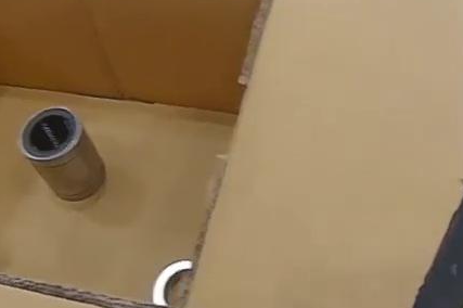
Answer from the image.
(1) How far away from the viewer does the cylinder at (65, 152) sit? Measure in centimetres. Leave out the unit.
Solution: 39.9
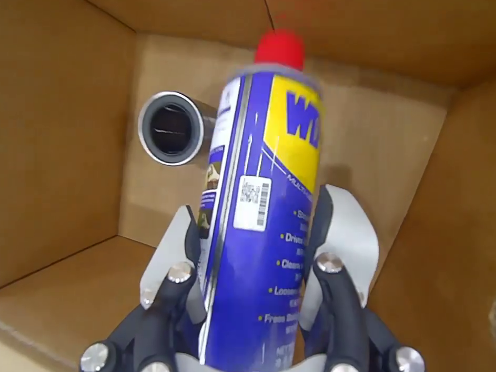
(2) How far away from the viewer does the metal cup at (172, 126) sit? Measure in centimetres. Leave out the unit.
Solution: 18.7
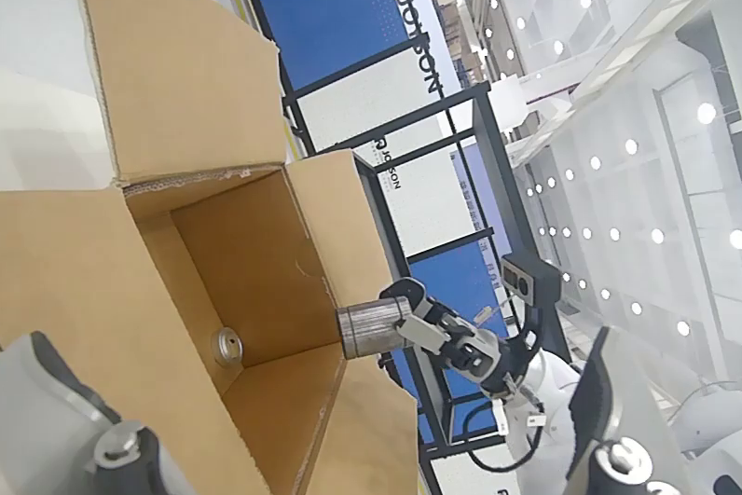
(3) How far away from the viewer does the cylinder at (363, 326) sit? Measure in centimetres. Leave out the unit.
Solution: 41.5
